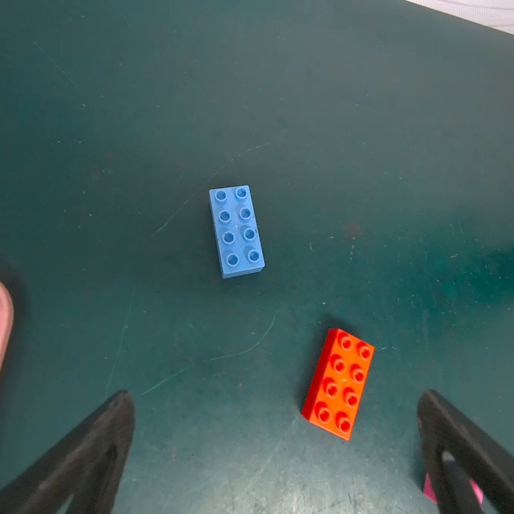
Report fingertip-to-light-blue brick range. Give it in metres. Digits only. 0.142
